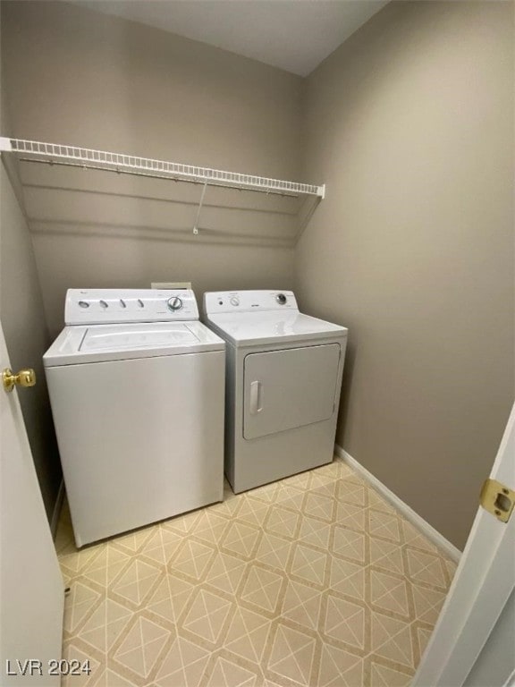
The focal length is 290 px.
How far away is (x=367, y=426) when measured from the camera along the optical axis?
1767 mm

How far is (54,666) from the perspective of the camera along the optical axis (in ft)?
2.79

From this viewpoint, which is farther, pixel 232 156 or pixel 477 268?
pixel 232 156

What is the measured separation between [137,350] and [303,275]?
1438 mm

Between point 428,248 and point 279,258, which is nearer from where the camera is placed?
point 428,248

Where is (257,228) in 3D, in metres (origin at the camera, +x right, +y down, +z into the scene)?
(0.00, -0.84, 2.14)

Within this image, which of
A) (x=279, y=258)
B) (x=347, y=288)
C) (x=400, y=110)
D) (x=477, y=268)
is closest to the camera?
(x=477, y=268)

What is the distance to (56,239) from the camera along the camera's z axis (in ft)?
5.36

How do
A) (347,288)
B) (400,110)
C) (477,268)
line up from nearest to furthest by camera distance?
(477,268)
(400,110)
(347,288)

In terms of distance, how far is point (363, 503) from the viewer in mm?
1663

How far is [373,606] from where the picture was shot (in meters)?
1.17

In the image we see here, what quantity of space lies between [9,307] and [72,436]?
564 millimetres

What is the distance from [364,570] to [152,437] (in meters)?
1.12

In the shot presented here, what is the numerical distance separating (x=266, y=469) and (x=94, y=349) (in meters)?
1.16

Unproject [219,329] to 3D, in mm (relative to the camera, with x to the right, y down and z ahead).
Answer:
(-212, -77, 1626)

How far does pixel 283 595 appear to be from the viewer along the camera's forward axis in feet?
3.94

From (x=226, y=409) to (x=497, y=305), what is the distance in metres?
1.30

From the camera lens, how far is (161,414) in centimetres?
133

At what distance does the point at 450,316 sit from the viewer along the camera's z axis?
1.27 m

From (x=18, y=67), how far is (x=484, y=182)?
2165 mm

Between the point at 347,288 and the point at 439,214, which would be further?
the point at 347,288

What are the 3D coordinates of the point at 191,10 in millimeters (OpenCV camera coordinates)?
(-333, -1687, 1478)

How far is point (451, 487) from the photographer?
1330mm
